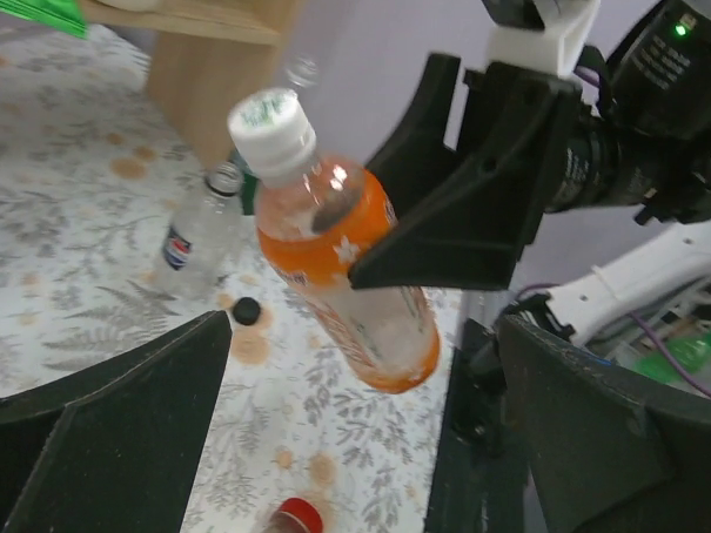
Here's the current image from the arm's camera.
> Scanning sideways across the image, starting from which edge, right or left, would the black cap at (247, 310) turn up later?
right
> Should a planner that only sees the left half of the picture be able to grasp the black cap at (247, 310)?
yes
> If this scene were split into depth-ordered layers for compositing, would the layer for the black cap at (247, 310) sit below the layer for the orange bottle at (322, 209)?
yes
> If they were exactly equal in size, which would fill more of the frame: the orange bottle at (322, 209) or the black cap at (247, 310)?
the orange bottle
